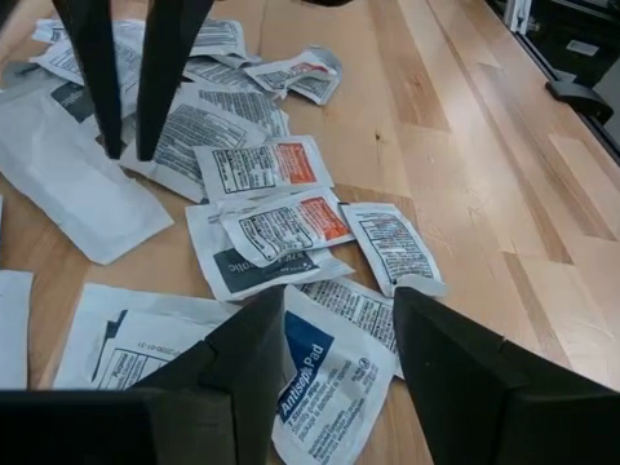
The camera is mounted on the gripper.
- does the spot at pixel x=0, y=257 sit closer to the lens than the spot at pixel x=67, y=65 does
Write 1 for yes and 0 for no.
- 1
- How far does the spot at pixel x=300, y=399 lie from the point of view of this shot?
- Approximately 12.3 centimeters.
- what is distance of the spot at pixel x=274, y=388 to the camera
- Approximately 8.8 centimeters.
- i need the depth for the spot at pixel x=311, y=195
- Approximately 18.7 centimeters.
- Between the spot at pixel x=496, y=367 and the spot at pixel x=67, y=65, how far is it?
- Approximately 22.4 centimeters.
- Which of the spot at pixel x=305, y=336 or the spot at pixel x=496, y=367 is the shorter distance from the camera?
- The spot at pixel x=496, y=367.
